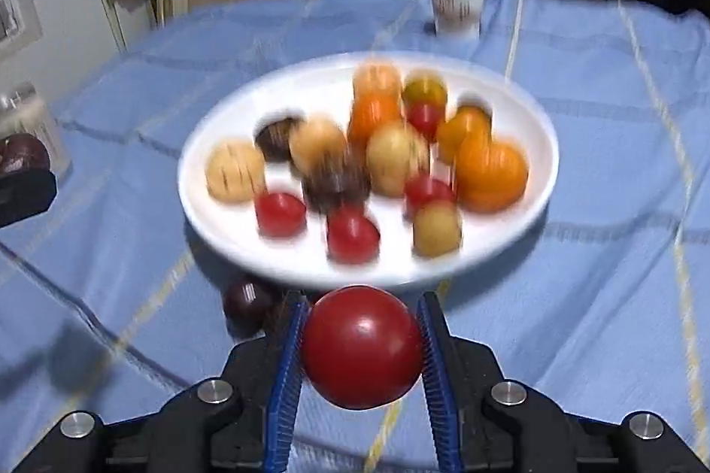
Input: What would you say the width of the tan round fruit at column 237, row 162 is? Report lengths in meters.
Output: 0.040 m, roughly.
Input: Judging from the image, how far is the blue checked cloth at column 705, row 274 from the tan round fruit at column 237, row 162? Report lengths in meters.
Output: Just about 0.307 m.
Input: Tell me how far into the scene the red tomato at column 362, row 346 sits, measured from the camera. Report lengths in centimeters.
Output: Maybe 10.1 cm.
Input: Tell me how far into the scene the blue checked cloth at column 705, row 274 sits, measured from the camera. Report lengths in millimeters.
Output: I'd say 225 mm.
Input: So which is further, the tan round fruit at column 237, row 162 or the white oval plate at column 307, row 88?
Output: The white oval plate is further.
